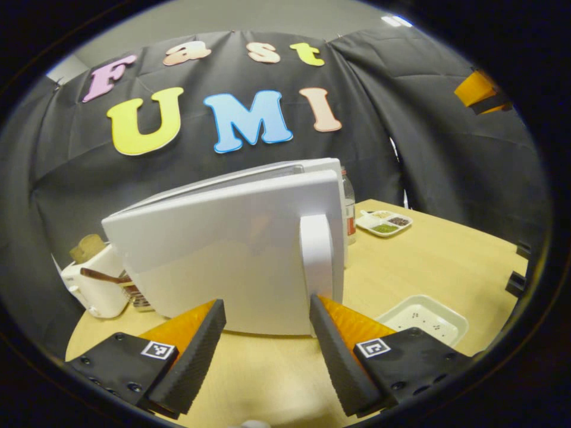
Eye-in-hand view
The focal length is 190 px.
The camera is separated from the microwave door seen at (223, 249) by 0.181 meters.
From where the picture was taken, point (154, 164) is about 0.583 meters away.
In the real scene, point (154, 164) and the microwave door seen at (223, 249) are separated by 0.648 meters, point to point.
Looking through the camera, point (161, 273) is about 0.217 meters away.
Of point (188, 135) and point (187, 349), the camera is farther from point (188, 135).
